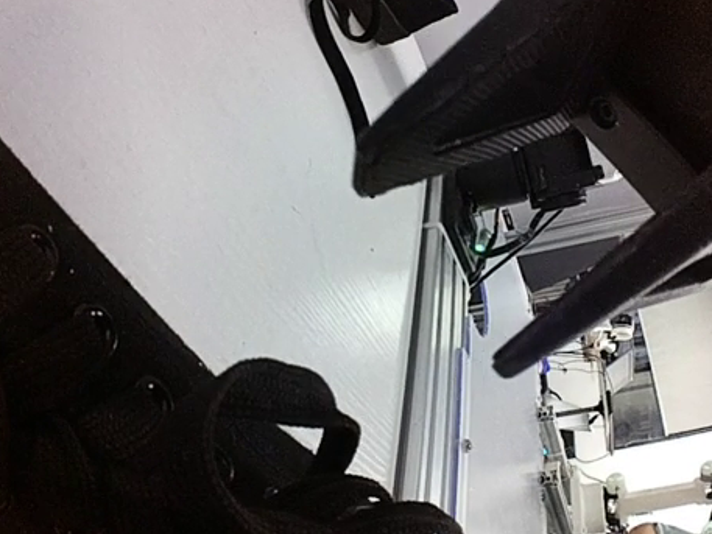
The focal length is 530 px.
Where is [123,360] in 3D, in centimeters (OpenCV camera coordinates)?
(-4.0, 1.6, 8.4)

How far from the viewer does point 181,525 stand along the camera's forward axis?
7.1 centimetres

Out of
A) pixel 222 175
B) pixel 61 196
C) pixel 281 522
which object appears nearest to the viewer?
pixel 281 522

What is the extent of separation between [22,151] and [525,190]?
44.7 centimetres

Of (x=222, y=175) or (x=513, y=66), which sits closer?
(x=513, y=66)

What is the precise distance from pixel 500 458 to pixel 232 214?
0.432 meters

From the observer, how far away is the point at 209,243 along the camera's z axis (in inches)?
7.31

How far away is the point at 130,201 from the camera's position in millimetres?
152

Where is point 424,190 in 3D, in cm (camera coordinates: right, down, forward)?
(6.2, -6.9, 47.3)

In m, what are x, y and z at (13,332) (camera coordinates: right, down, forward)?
(-0.050, 0.010, 0.066)

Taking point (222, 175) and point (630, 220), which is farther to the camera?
point (630, 220)

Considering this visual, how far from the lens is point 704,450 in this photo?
12.559 feet

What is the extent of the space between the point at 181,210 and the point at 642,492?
1044 mm

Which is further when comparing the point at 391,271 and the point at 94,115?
the point at 391,271

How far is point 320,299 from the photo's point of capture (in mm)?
255

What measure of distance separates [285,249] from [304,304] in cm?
2.7

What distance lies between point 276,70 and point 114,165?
0.131 m

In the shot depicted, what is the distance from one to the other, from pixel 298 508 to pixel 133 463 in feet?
0.098

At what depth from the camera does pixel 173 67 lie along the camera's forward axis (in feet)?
0.593

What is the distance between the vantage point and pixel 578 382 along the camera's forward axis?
8.616 ft

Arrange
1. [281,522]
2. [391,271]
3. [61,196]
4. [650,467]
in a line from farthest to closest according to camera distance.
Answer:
1. [650,467]
2. [391,271]
3. [61,196]
4. [281,522]

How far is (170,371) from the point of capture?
0.309 ft

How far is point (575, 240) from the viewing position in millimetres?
768
